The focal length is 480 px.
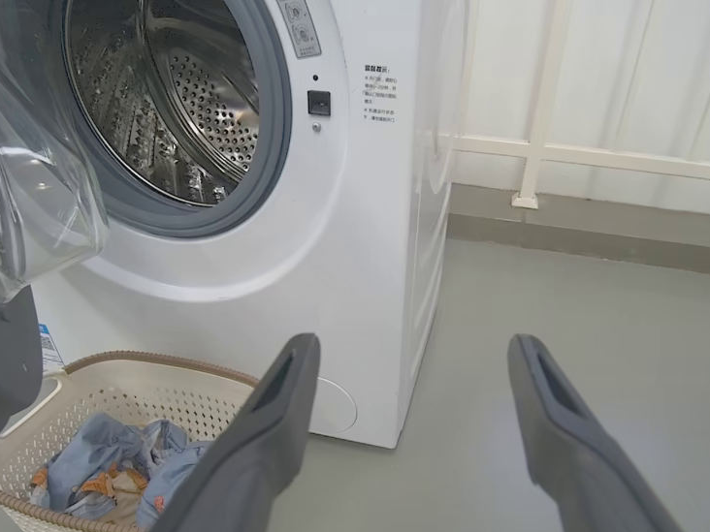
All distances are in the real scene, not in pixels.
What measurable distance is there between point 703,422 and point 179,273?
2.542 feet

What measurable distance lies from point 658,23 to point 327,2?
102.2cm

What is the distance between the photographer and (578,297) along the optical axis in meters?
1.00

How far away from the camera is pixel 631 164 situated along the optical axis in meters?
1.13

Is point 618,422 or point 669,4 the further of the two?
point 669,4

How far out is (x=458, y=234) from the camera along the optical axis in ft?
4.05

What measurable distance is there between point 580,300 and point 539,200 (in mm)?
424

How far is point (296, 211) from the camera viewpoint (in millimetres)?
508

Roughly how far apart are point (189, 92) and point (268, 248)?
0.41 meters

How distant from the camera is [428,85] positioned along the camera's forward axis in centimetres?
44.6

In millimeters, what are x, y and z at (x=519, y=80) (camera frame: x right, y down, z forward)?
(409, -464, 1182)

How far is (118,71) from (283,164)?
413mm

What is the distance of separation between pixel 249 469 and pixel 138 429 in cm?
62.9

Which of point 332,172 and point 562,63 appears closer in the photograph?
point 332,172

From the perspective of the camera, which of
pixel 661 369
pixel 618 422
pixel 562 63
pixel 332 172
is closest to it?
pixel 332 172

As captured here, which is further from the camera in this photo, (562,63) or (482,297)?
(562,63)

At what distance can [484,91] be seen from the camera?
122.1 cm

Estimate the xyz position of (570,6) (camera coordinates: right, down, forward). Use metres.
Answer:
(0.484, -0.587, 1.049)

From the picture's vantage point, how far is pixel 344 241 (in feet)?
1.61

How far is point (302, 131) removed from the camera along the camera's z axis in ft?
1.52

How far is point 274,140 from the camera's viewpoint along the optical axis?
1.556 feet

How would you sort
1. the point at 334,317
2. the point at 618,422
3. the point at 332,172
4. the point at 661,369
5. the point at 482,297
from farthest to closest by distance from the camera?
the point at 482,297, the point at 661,369, the point at 618,422, the point at 334,317, the point at 332,172

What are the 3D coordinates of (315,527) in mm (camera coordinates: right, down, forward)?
(-45, 302, 560)
